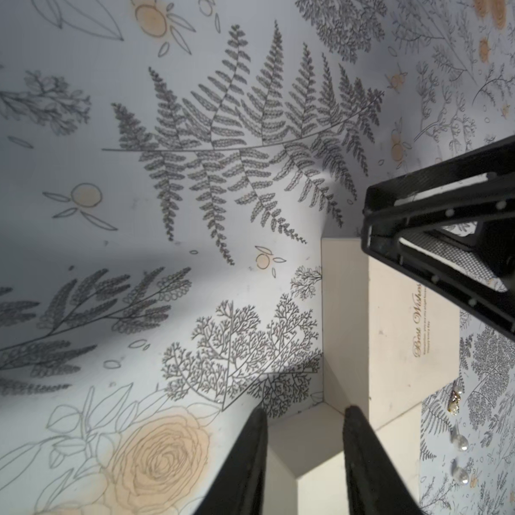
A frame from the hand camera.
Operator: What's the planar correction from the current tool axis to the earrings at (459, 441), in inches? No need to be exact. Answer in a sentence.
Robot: The in-plane displacement from the gripper axis to the earrings at (459, 441) amounts to 6 in right and 7 in down.
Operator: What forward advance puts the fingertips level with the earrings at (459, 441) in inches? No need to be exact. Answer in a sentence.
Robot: Only counting the approach direction, the earrings at (459, 441) are forward of the fingertip plane by 4 in.
